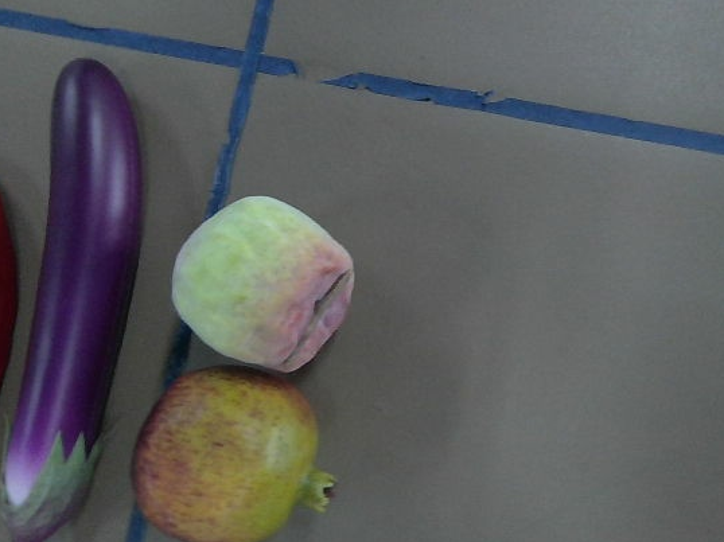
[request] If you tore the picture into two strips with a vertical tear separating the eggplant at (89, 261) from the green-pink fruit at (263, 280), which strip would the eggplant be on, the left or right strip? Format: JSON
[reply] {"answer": "left"}
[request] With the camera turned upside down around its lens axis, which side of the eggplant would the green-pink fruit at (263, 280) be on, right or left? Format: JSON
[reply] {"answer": "left"}
